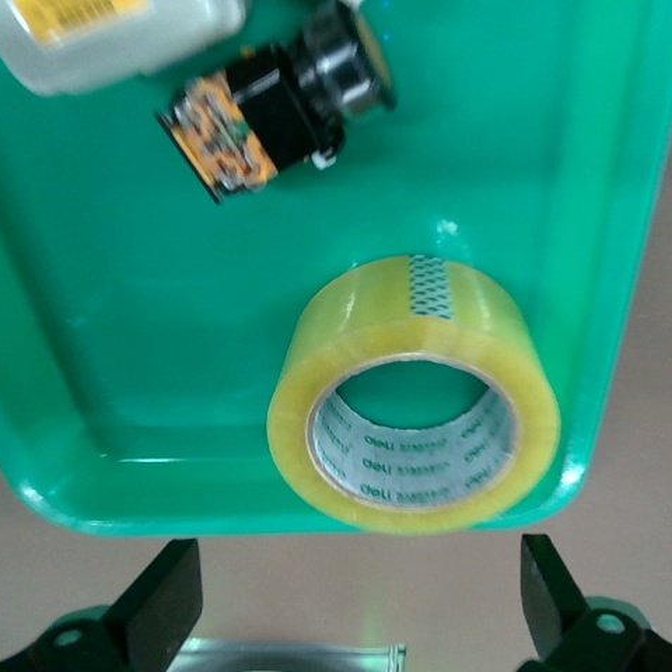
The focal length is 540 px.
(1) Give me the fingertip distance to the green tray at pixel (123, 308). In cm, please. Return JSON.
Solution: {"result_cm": 14.5}
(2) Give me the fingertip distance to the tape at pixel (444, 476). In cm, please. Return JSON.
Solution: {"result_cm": 8.4}
